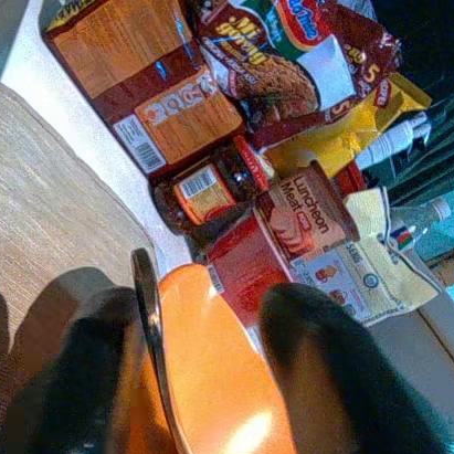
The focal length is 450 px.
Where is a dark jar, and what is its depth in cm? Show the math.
Position in the image: (233, 176)
Endpoints: (164, 218), (260, 157)
Span in the image = √((260 - 164)² + (218 - 157)²) = 114 px
True span ≈ 11.2 cm
Distance = focal length · true span / span in the image = 450 · 11.2 / 114 = 44.2 cm
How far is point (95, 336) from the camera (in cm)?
7.8
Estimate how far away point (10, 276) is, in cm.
18.2
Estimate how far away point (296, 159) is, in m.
0.504
